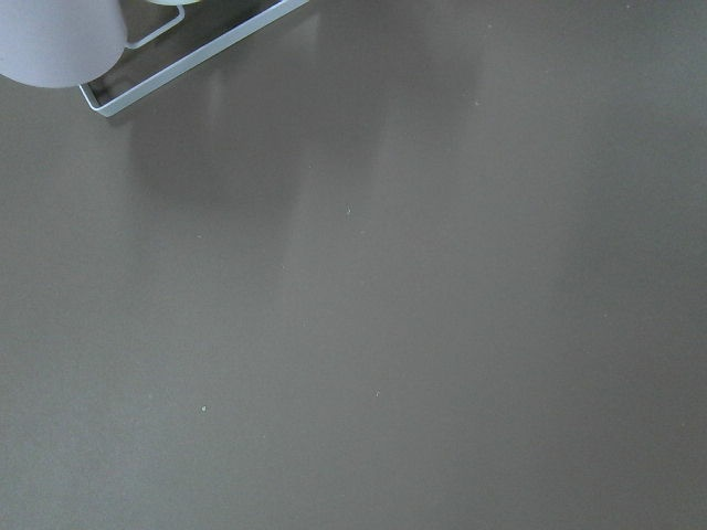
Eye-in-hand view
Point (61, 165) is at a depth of 14.1 inches.
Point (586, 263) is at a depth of 13.4 inches.
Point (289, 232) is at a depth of 13.8 inches.
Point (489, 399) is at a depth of 13.4 inches.
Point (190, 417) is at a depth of 13.8 inches.
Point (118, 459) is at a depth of 13.9 inches.
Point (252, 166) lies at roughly 13.8 inches from the camera.
